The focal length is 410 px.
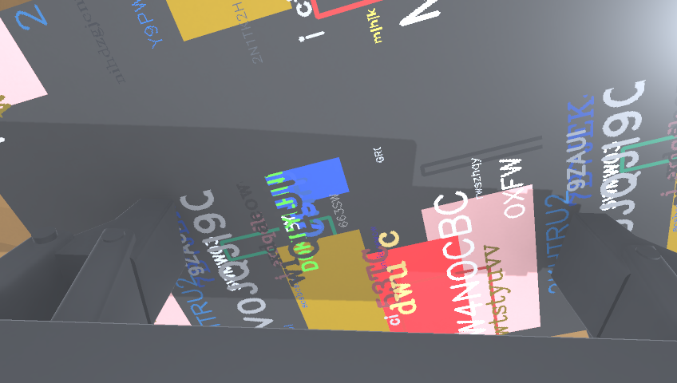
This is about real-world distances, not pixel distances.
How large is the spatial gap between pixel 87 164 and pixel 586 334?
0.614 feet

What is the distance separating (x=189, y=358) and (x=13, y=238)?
135mm

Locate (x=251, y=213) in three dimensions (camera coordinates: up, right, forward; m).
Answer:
(-0.006, -0.024, 0.116)

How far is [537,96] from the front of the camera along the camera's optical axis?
10.0cm

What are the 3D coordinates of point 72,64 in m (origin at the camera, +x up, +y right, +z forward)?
(0.030, -0.062, 0.096)

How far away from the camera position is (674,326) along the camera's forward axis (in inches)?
2.90

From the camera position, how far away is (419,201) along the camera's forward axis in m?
0.114

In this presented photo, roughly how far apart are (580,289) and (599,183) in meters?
0.029

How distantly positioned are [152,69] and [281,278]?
68 mm

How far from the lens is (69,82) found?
0.322 feet

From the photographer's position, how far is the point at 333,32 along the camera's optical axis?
93 millimetres

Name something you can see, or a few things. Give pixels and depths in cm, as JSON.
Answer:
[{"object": "book", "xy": [348, 148], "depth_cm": 10.6}]

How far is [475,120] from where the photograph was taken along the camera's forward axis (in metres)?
0.102

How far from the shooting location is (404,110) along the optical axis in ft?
0.332

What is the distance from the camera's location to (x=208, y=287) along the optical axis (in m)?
0.129
